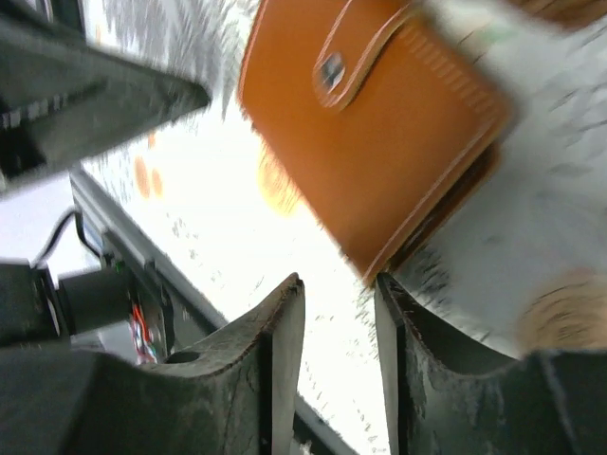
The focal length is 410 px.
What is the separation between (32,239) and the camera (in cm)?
66.0

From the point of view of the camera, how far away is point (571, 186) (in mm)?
96

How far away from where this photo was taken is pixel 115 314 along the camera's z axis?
42.4 centimetres

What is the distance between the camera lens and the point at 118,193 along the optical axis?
449mm

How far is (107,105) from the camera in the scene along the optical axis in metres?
0.18

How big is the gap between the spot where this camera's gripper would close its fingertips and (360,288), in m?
0.02

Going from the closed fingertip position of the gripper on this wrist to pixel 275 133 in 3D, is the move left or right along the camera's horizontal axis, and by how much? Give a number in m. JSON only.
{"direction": "left", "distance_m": 0.024}

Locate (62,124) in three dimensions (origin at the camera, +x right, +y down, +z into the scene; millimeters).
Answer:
(-101, -43, 181)

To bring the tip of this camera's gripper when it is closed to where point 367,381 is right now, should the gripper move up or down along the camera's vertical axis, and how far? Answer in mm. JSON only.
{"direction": "down", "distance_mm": 47}

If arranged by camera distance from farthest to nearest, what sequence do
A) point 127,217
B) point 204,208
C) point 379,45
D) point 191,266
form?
point 127,217 > point 191,266 > point 204,208 > point 379,45

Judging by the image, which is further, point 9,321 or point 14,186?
point 9,321

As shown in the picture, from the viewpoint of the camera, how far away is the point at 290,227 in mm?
199

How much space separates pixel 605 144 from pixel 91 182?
579 millimetres

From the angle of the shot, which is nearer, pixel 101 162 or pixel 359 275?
pixel 359 275

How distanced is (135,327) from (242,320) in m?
0.40

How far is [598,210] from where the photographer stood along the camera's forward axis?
92 millimetres

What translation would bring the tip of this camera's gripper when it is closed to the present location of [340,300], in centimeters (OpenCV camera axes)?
(0.3, 1.2, 3.1)

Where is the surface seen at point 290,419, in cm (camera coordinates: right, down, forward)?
(-0.3, 5.3, 11.2)

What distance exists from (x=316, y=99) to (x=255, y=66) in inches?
1.51

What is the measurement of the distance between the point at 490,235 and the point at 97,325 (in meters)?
0.41

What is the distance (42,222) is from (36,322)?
35.5 centimetres

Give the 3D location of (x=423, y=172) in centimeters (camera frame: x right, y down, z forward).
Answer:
(3.4, -1.6, 11.5)

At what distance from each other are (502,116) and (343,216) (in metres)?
0.06

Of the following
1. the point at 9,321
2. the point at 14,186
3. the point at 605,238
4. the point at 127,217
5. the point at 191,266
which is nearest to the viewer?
the point at 605,238

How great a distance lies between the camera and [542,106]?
0.10 m

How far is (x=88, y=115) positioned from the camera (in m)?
0.18

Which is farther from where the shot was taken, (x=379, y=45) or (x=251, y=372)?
(x=379, y=45)
